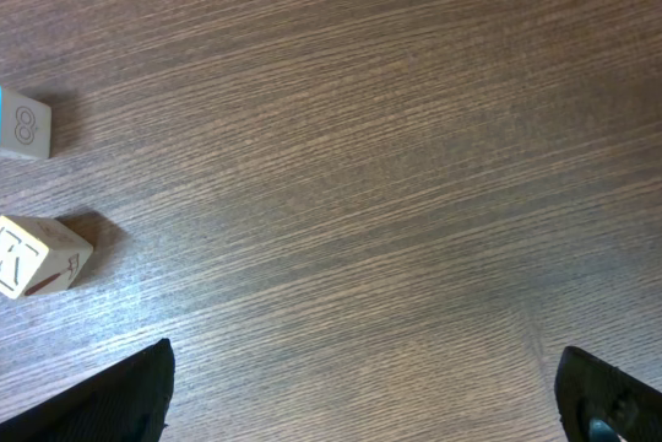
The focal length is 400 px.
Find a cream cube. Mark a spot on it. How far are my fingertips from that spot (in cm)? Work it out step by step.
Where the fingertips would meet: at (364, 365), depth ~ 9.5 cm
Cream cube: at (32, 252), depth ~ 18.5 cm
Forward = object depth - fingertip depth = 18.5 - 9.5 = 9.0 cm
Right of the fingertips ~ -15.6 cm
Down from the fingertips ~ -1.9 cm
Straight-line distance = sqrt(forward**2 + right**2 + down**2) = sqrt(9.0**2 + (-15.6)**2 + (-1.9)**2) = 18.1 cm
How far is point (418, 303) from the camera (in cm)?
21.0
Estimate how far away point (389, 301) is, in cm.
21.1
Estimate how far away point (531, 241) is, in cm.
21.2
